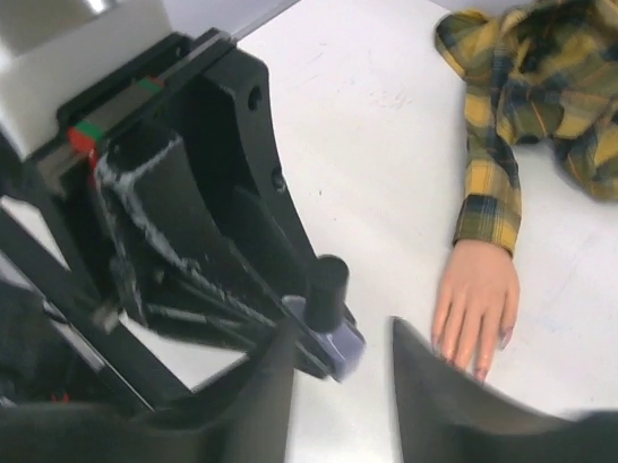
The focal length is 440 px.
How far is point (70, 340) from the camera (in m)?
0.462
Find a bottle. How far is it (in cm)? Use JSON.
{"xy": [320, 310], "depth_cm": 16.3}
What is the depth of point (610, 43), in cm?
50.7
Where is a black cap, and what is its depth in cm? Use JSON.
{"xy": [328, 274], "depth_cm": 15.4}
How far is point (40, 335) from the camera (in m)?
0.369
